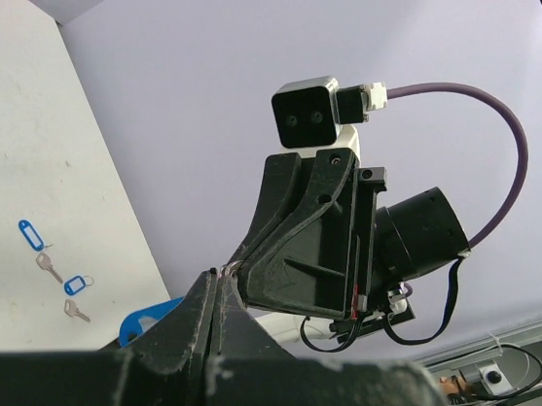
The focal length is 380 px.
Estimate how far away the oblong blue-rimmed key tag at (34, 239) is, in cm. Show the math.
Real size ≈ 4.9 cm
Opposite edges: (21, 221), (42, 250)
Size in the image = sqrt((42 - 21)^2 + (250 - 221)^2) = 36 px
Distance = focal length * real size / size in the image = 380 * 4.9 / 36 = 51.7 cm
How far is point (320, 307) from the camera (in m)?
0.21
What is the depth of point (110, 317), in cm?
63.1
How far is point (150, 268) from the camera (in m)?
0.83
